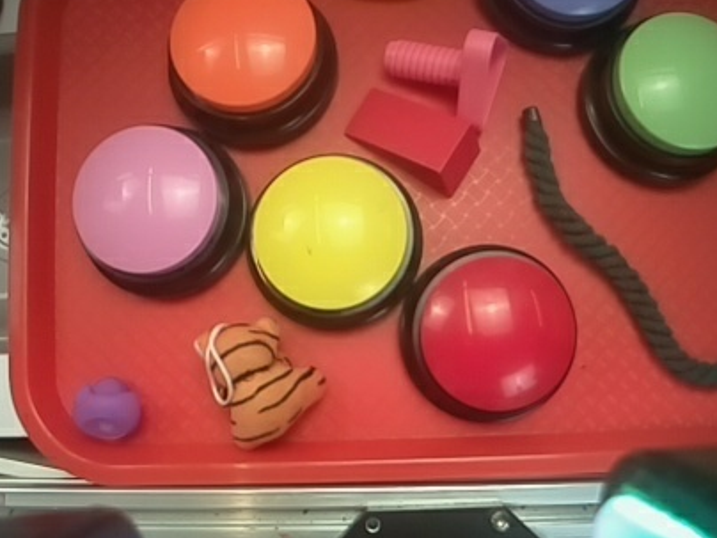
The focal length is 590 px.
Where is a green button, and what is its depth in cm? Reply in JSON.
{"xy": [685, 75], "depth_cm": 25.8}
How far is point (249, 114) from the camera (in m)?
0.272
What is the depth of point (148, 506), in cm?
28.4
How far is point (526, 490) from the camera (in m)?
0.285
